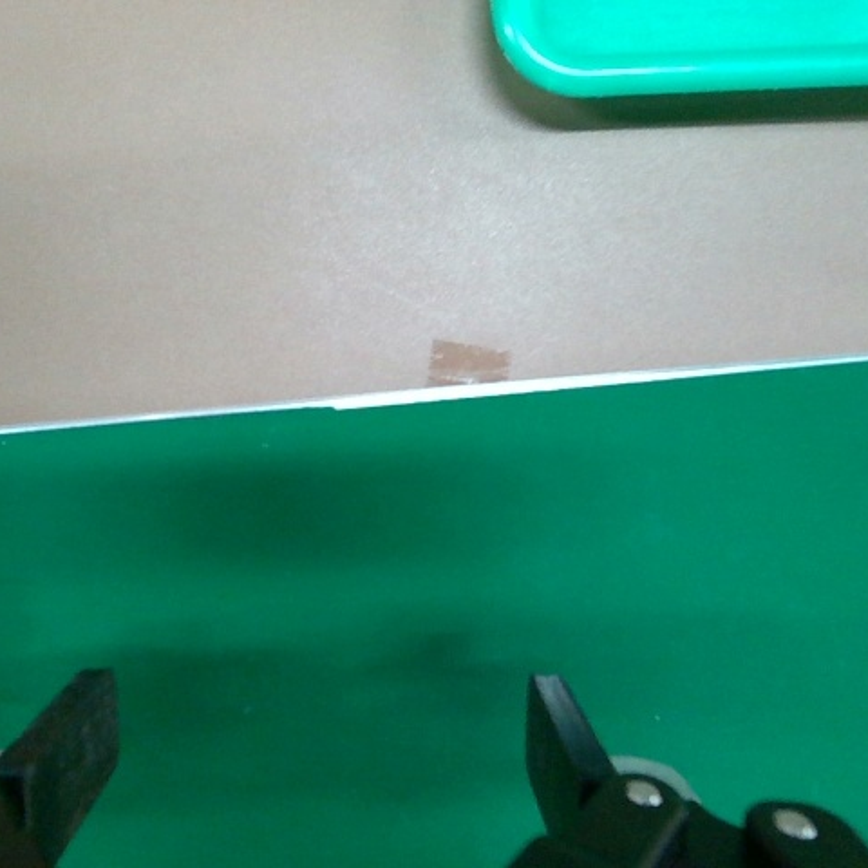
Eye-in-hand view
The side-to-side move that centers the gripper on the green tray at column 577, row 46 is 3.2 in right.
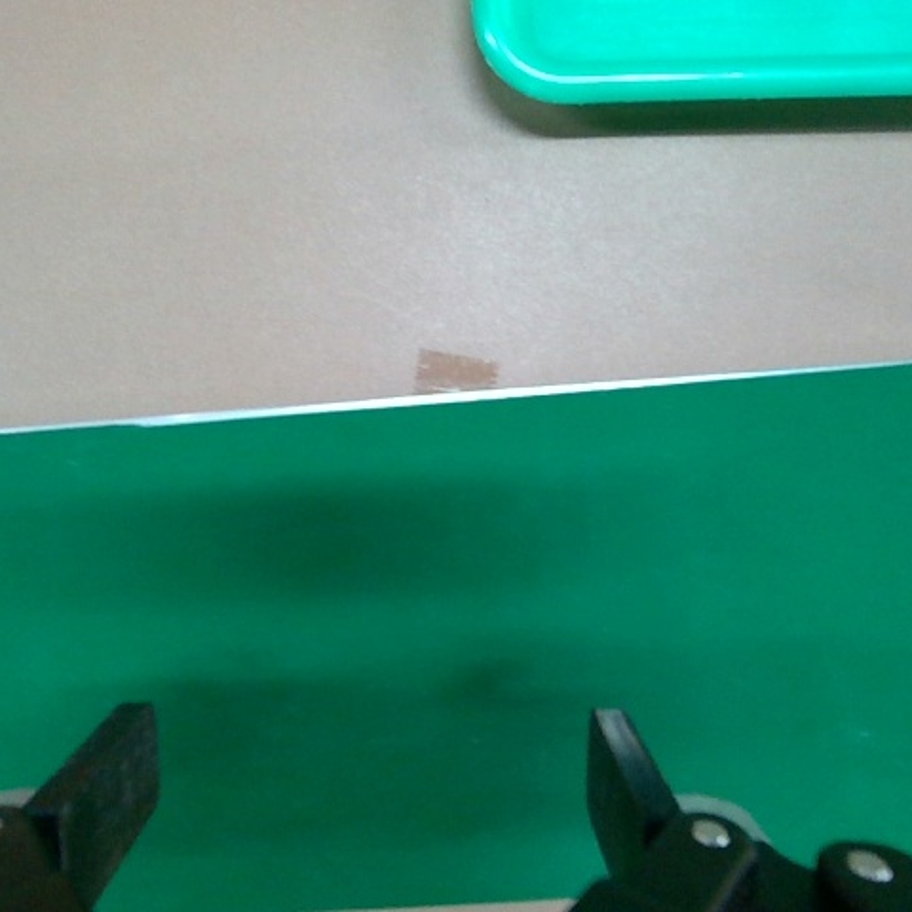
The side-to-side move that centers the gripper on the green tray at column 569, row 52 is 2.4 in right.
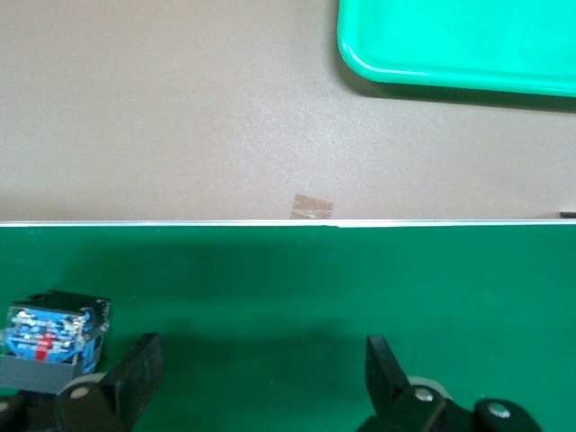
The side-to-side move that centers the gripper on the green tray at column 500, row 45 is 6.5 in right.
